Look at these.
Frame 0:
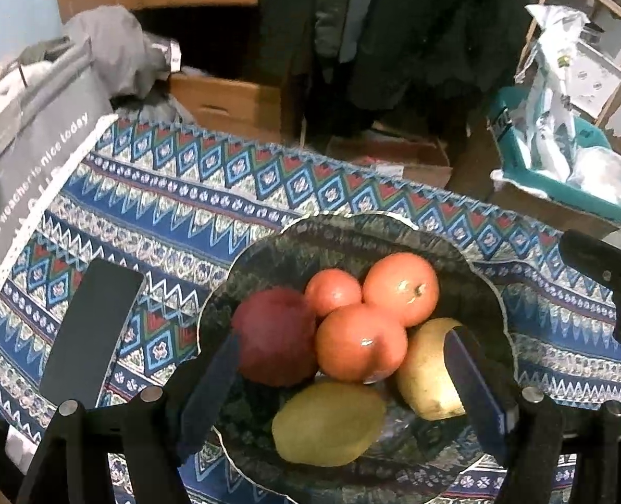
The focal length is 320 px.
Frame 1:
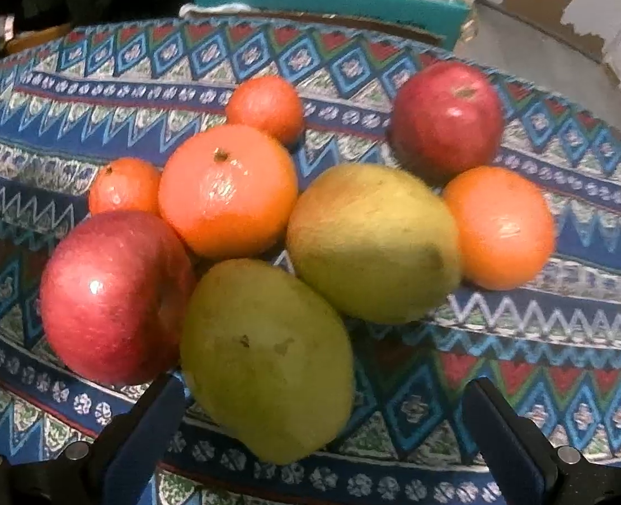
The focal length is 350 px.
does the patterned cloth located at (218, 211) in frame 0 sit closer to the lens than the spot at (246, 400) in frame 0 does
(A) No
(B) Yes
A
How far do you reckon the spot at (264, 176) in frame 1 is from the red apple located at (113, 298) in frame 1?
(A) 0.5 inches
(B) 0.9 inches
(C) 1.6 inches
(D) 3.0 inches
D
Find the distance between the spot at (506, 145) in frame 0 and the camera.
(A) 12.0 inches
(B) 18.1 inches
B
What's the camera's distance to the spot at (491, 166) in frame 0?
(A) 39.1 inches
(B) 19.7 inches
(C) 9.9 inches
B
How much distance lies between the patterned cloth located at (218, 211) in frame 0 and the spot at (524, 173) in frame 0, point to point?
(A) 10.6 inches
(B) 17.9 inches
B
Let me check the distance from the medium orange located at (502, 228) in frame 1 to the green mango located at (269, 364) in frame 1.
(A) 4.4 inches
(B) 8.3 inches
A
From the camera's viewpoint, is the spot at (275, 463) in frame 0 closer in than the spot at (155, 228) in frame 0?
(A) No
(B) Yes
B
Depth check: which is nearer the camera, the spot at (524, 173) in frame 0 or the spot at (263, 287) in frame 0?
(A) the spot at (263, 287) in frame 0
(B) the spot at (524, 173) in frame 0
A
